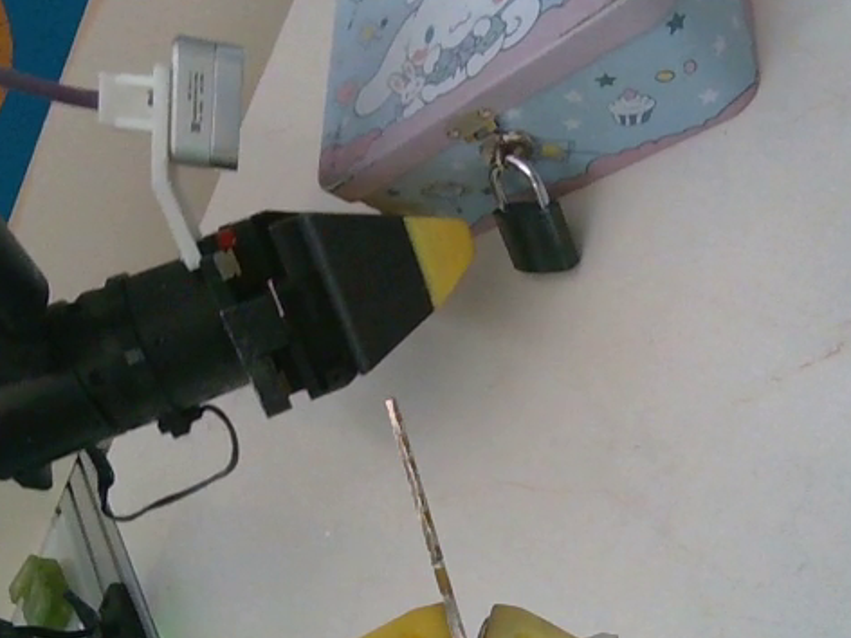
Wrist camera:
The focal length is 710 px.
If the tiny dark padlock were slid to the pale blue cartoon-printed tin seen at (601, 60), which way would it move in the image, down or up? Up.
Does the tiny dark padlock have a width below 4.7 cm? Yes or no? Yes.
